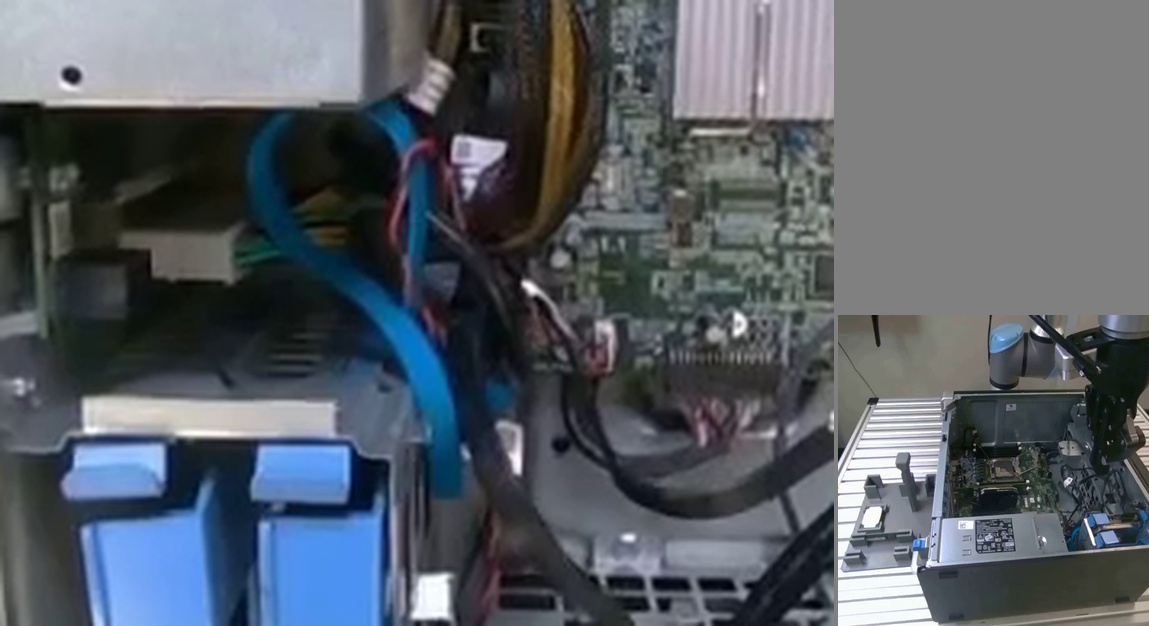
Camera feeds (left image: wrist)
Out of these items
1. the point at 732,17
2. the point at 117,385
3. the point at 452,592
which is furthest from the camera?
the point at 732,17

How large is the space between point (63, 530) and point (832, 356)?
0.680 feet

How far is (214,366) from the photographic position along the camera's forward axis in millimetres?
238

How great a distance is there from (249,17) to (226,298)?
97 millimetres

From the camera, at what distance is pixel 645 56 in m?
0.33

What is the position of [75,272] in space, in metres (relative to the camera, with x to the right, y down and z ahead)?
(-0.061, -0.007, 0.232)

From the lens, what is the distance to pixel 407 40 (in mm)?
261

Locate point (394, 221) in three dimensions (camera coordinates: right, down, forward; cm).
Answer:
(-0.4, -1.8, 25.0)

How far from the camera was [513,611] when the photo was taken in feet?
1.14

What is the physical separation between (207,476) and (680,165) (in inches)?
6.47

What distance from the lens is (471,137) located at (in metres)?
0.30

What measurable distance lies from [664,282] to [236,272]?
127 millimetres

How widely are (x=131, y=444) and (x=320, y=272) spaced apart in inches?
2.58

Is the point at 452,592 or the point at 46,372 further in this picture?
the point at 452,592

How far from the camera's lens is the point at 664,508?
1.159 ft

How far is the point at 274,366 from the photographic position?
0.785 feet

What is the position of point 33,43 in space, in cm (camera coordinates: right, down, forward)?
(-5.9, -4.1, 19.7)

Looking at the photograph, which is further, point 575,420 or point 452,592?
point 575,420

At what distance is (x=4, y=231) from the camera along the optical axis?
227 millimetres

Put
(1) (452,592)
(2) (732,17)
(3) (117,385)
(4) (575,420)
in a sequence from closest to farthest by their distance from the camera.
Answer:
(3) (117,385) → (1) (452,592) → (2) (732,17) → (4) (575,420)

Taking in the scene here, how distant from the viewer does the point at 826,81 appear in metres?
0.32

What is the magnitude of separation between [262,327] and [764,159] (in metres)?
0.15
